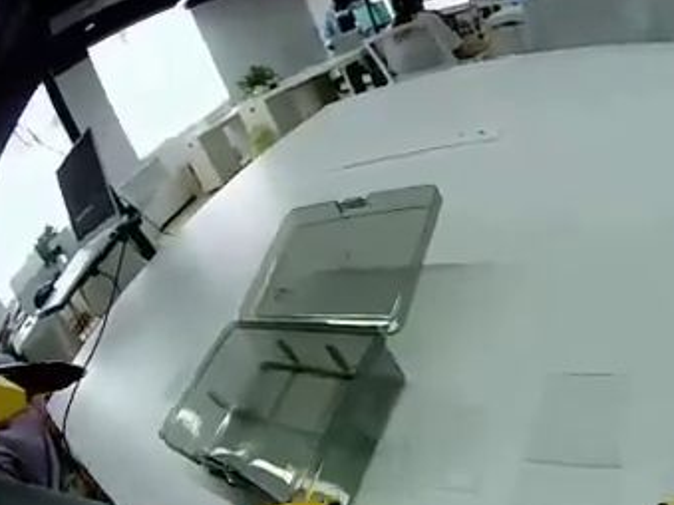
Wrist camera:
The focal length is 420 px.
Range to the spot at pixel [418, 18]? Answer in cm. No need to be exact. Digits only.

200

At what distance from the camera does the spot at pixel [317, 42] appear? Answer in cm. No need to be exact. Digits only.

582

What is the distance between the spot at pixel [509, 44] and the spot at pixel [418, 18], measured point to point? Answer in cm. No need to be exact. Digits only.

63

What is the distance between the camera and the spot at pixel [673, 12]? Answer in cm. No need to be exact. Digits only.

67

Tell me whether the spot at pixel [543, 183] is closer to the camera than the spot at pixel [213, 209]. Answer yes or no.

yes

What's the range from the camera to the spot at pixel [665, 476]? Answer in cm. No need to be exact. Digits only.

13

